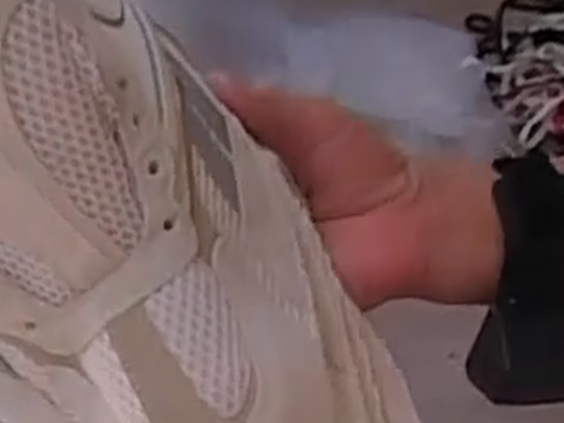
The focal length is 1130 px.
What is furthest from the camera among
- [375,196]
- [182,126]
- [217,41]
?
[217,41]

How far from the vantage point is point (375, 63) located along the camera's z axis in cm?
116.3

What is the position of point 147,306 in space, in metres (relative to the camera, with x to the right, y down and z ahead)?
(-0.037, 0.026, 0.312)

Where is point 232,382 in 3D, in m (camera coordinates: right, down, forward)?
(-0.014, 0.047, 0.307)

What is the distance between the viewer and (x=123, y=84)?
1.043ft

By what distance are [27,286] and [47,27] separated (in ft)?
0.241

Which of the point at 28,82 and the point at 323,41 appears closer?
the point at 28,82

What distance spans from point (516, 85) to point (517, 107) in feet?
0.136

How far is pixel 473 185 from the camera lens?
0.446 meters

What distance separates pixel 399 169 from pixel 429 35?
75.1cm

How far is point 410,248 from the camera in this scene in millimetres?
435

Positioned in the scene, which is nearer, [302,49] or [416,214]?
[416,214]

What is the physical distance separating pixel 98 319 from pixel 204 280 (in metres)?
0.031

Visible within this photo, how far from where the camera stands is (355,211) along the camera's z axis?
43.0 cm

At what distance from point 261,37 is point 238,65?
0.130ft

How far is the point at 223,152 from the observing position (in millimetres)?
354

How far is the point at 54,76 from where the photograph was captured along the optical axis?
11.75 inches

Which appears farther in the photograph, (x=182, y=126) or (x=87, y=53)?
(x=182, y=126)

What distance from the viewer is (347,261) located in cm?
42.7

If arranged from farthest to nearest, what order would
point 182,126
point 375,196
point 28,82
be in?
point 375,196 > point 182,126 > point 28,82

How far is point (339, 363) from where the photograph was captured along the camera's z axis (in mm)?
358

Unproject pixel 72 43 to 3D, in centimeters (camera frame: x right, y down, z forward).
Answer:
(-5.5, -4.4, 30.0)

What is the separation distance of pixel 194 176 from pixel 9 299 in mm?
63
